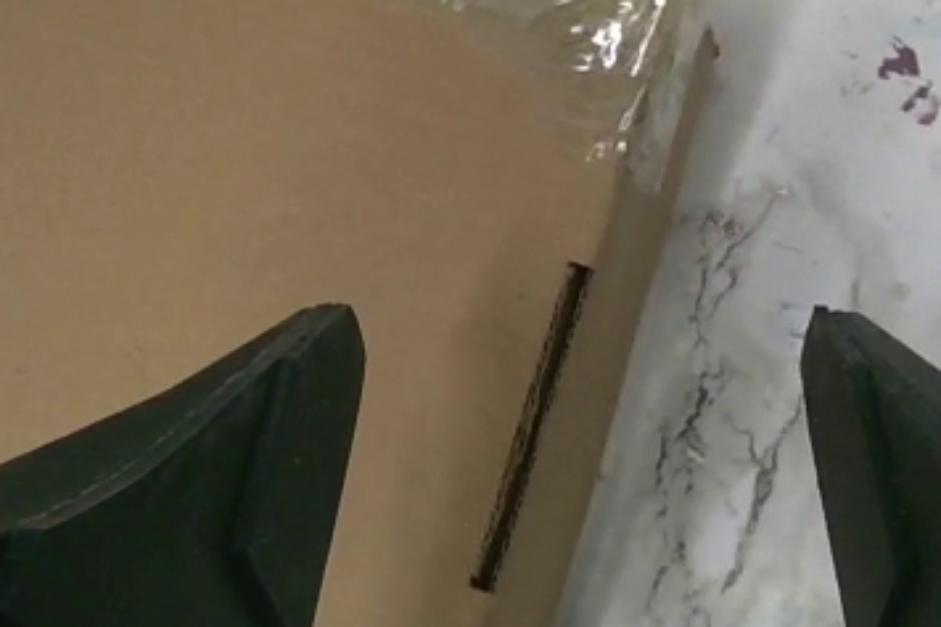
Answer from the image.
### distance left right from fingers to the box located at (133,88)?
Left: 3.6 in.

